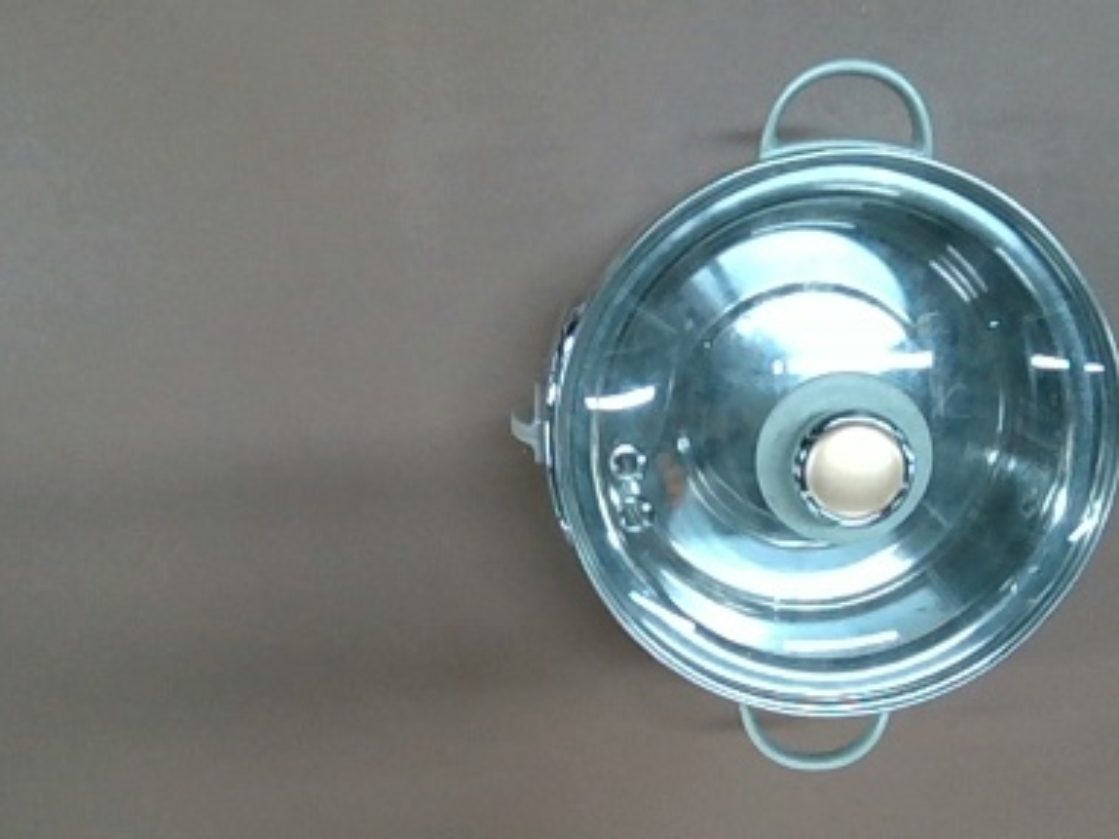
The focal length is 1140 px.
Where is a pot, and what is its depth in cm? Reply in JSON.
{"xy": [825, 428], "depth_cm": 43.6}
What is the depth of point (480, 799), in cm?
66.8
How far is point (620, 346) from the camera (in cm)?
50.5
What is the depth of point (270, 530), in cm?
62.8
